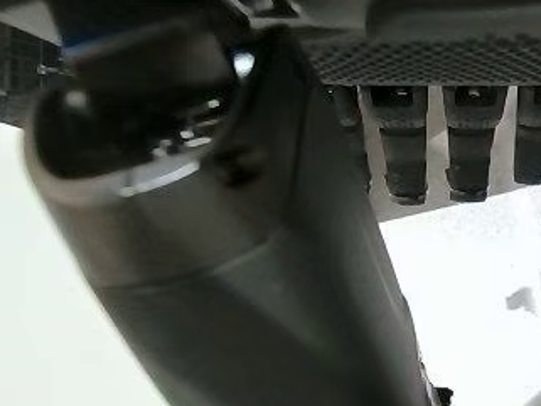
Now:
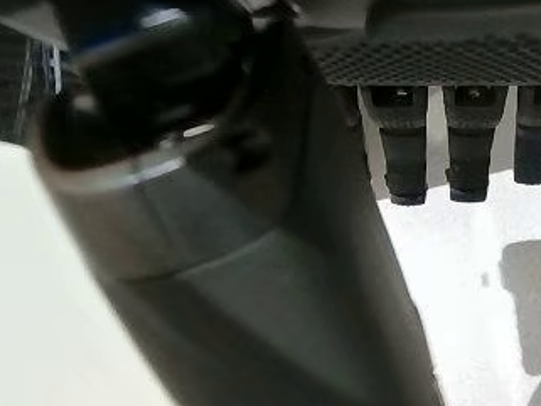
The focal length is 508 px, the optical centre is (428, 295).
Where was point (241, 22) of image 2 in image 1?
on the gripper
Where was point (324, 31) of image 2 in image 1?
on the gripper
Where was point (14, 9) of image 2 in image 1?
on the gripper
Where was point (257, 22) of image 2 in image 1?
on the gripper
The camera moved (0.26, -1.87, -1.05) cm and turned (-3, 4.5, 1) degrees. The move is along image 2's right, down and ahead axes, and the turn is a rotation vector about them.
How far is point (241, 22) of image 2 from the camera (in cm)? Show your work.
In image 1: it moves with the camera, so can't triangulate
Estimated depth ≈ 5.2 cm
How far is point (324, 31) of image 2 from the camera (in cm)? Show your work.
In image 1: it moves with the camera, so can't triangulate
Estimated depth ≈ 6.2 cm
